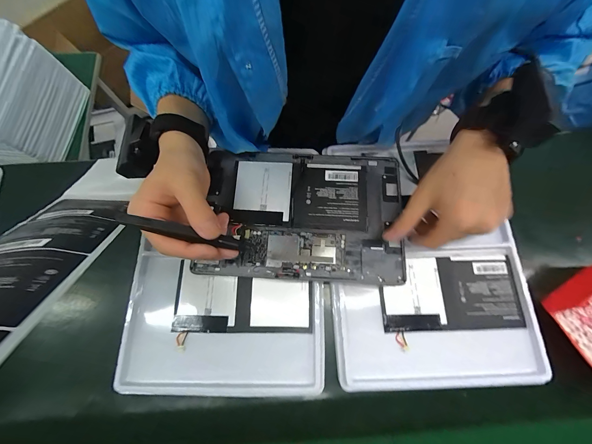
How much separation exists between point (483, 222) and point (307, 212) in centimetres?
18.5

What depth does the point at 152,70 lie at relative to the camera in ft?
1.017

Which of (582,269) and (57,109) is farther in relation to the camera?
(57,109)

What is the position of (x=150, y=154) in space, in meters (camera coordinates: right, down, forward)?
(-0.162, -0.076, 0.291)

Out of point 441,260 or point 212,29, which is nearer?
point 212,29

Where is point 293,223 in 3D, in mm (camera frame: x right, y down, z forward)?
(-3, 2, 328)

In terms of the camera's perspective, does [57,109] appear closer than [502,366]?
No

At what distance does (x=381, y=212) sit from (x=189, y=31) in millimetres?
266

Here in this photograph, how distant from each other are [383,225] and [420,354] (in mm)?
160

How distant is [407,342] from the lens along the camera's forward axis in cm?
31.5

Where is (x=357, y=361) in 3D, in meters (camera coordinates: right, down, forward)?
(0.073, 0.165, 0.308)

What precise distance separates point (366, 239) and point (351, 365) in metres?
0.150

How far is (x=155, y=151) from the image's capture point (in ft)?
0.957

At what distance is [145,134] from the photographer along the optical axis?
0.283 metres

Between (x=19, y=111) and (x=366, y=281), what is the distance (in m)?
0.767

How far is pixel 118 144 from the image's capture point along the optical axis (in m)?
0.888

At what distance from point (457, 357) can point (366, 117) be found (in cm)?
30.8

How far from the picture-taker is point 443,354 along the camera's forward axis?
0.316m

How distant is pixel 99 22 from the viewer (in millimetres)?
295

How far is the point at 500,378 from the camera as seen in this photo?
1.007ft

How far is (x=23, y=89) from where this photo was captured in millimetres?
551

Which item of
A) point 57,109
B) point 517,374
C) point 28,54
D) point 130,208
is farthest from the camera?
point 57,109

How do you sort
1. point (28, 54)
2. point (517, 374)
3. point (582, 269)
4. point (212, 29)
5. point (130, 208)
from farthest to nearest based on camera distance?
point (28, 54) → point (582, 269) → point (517, 374) → point (130, 208) → point (212, 29)
